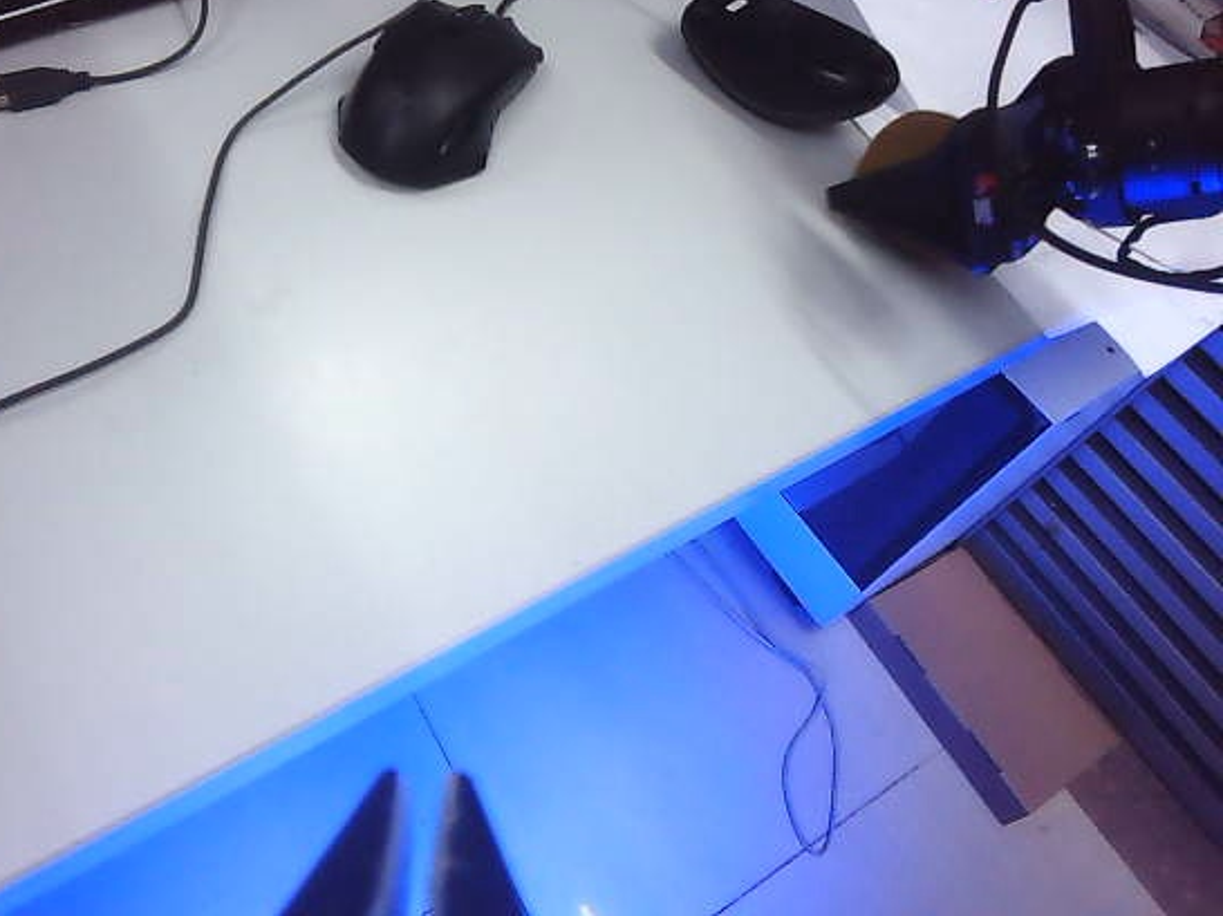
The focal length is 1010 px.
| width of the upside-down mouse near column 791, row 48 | 2.3 in. |
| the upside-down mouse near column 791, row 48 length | 4.1 in. |
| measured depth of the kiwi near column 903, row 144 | 17.4 in. |
